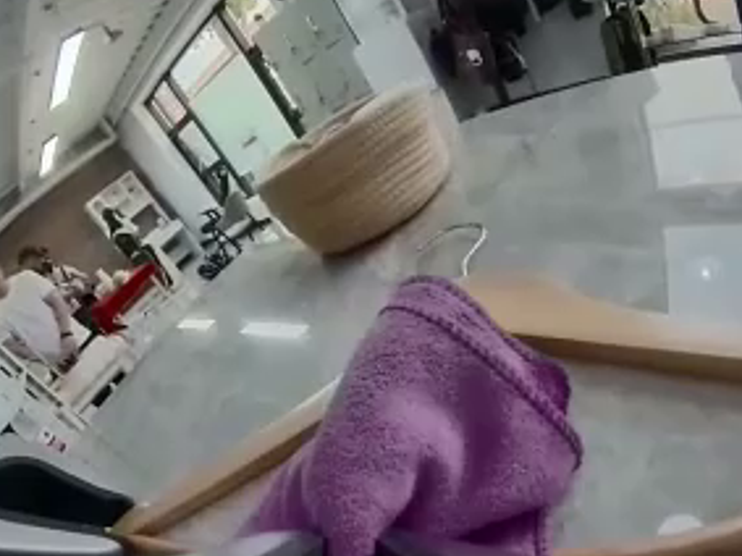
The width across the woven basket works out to ten centimetres.
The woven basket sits thirty centimetres from the camera.
